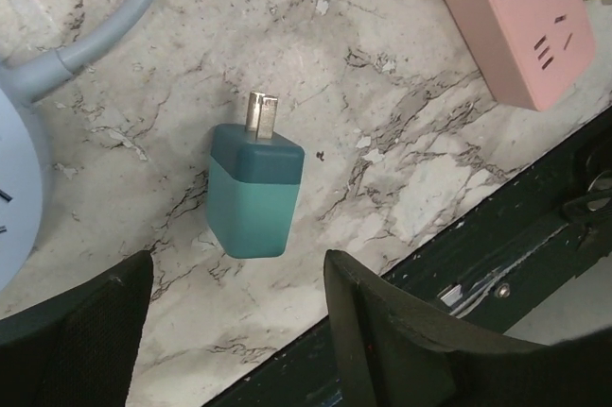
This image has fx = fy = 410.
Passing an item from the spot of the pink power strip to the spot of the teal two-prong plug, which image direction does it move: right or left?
left
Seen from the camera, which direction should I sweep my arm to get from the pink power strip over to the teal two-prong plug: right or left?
left
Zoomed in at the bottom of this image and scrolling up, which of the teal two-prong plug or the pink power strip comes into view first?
the teal two-prong plug
